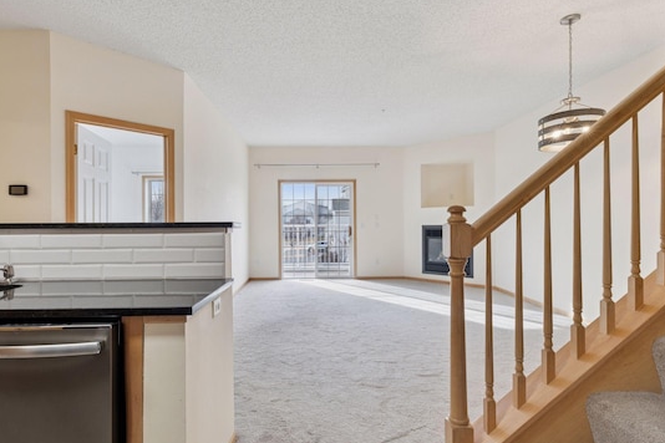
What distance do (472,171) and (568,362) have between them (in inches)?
265

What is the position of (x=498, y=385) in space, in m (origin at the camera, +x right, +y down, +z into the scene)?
(1.11, 1.10, 2.76)

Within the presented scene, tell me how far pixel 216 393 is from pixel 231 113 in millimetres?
4985

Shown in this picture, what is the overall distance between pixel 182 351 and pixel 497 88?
4965 millimetres

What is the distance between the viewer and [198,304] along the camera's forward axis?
126 centimetres

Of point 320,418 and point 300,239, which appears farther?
point 300,239

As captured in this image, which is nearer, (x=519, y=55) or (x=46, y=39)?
(x=46, y=39)

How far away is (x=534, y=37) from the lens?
3.67 metres

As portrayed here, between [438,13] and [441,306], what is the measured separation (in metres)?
3.73

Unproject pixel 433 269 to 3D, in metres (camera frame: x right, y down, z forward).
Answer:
(1.96, 0.94, 8.03)

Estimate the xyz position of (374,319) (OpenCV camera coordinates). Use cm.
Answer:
(49, 117, 484)

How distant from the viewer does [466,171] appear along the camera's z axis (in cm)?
801

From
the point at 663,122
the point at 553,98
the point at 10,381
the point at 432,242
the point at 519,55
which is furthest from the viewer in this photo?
the point at 432,242

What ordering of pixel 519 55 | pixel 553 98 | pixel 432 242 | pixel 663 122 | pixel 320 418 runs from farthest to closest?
pixel 432 242 > pixel 553 98 > pixel 519 55 > pixel 320 418 > pixel 663 122

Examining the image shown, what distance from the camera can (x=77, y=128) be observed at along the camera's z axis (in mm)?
3668

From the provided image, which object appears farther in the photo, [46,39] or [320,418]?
[46,39]

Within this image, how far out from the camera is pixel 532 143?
5950mm

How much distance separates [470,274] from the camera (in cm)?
754

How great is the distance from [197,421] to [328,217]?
7.29 metres

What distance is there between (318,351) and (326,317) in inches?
52.5

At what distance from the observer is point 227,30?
3.43 m

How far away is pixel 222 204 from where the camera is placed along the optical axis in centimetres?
593

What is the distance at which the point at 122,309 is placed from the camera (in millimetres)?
1171
